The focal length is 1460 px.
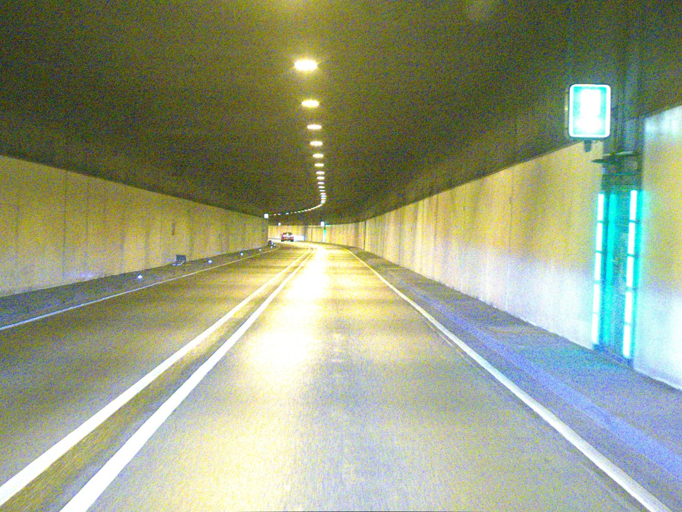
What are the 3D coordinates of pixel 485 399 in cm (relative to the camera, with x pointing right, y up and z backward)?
(138, -136, -1395)

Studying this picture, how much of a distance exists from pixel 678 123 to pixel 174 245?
4245 cm

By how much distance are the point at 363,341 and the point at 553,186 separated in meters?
3.89

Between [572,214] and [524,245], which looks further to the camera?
[524,245]

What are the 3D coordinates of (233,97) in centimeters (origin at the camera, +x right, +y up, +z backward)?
(-268, 394, -3647)

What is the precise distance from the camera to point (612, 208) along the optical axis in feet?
56.6

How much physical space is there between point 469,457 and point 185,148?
1880 inches

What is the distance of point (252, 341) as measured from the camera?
2064 cm

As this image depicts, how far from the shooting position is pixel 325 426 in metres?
11.9

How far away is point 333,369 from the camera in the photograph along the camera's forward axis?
55.3 feet

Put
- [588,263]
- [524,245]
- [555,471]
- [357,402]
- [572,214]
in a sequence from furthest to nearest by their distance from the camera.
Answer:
1. [524,245]
2. [572,214]
3. [588,263]
4. [357,402]
5. [555,471]

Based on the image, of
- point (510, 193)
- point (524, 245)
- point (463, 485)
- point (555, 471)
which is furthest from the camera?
point (510, 193)

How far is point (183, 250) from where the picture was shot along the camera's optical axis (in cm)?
5852

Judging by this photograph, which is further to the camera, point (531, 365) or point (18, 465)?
point (531, 365)

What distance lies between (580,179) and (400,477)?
1118cm

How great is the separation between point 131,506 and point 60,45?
1995 cm

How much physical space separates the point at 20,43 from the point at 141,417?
16211 mm

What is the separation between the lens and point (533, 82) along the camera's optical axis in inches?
1014

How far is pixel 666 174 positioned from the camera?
47.6ft

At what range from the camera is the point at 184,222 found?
58665 mm

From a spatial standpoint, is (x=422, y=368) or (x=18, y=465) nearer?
(x=18, y=465)

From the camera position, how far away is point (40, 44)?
26863mm

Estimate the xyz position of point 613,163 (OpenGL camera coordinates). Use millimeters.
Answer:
(3281, 1103, -17543)
